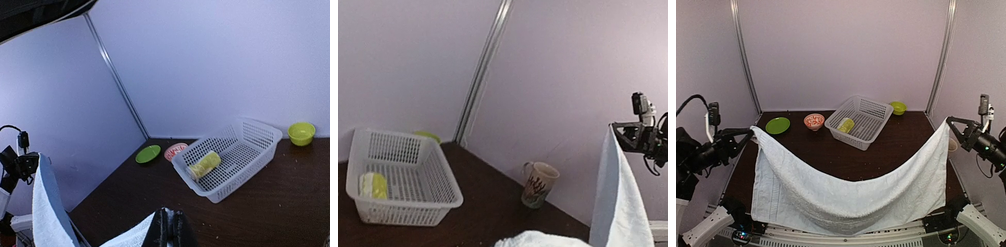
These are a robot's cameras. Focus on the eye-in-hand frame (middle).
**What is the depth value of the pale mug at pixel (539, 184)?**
I'd say 0.806 m.

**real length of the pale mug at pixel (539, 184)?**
Approximately 0.156 m.

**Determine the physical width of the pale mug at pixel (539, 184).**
Maybe 0.095 m.

